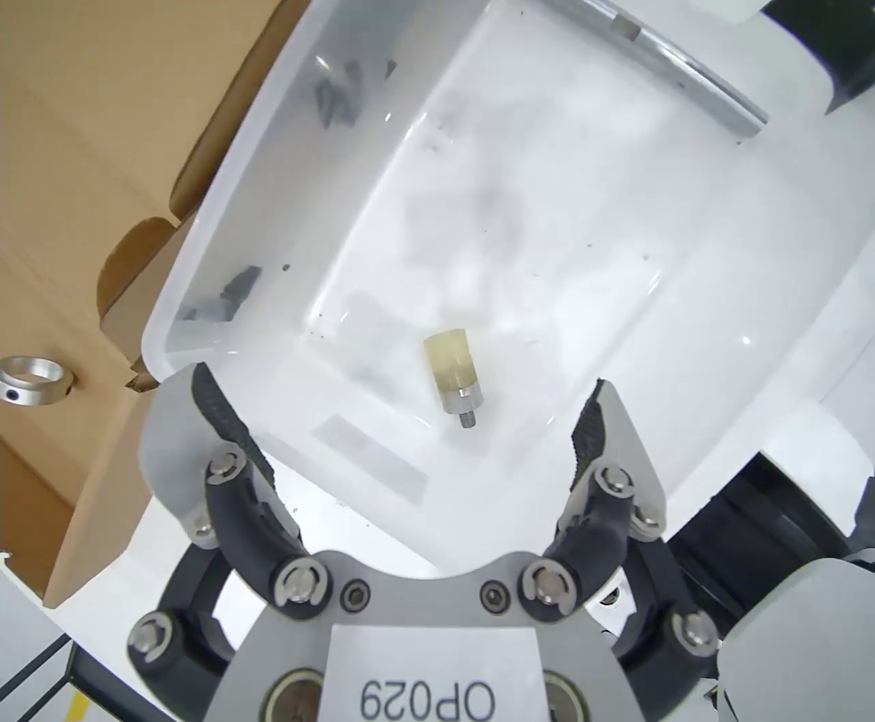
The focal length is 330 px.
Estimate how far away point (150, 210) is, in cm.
15.9
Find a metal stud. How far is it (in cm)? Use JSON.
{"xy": [450, 375], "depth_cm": 18.4}
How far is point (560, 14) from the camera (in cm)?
16.3
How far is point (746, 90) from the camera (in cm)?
15.6
